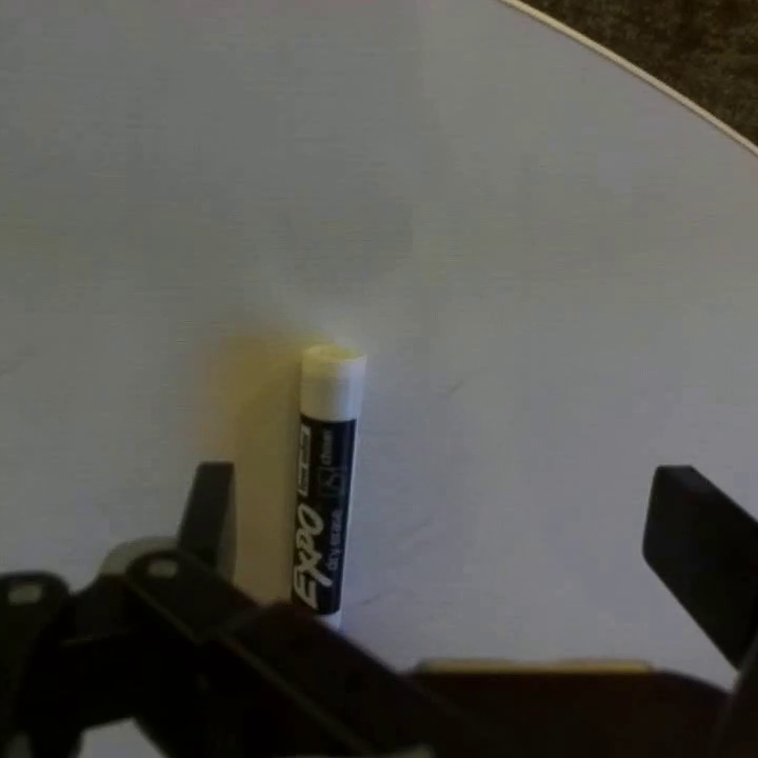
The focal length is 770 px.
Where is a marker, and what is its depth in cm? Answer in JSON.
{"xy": [334, 364], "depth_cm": 22.1}
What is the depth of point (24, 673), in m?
0.09
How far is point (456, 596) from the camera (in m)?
0.27
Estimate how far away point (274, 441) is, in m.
0.24
